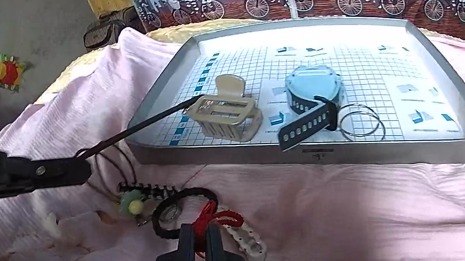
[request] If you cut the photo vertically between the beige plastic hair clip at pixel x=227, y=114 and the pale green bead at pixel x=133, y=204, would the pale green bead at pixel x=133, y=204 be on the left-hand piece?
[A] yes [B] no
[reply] A
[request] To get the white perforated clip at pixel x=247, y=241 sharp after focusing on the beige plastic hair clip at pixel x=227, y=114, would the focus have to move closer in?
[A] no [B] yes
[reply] B
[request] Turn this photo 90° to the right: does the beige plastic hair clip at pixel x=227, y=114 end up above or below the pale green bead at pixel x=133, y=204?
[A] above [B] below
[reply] B
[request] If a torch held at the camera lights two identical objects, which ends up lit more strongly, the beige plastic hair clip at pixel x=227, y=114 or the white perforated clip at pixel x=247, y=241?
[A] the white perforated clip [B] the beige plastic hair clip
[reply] A
